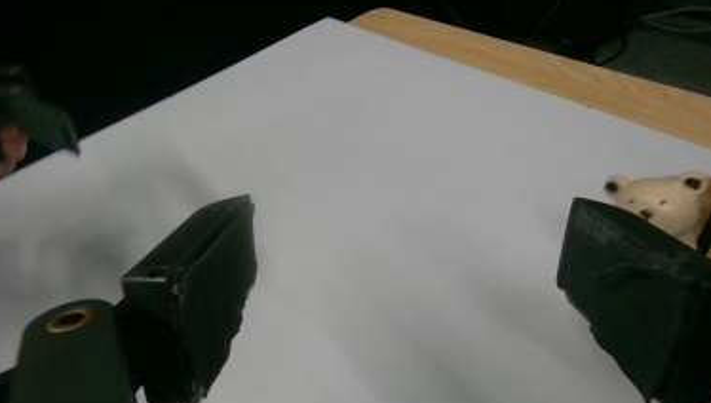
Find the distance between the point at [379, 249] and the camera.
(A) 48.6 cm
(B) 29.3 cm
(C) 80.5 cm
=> B
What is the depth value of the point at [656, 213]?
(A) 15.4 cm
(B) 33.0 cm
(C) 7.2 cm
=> A
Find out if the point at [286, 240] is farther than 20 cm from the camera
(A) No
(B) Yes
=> B
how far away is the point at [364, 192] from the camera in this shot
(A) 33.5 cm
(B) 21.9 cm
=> A
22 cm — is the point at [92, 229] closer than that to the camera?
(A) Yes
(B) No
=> B
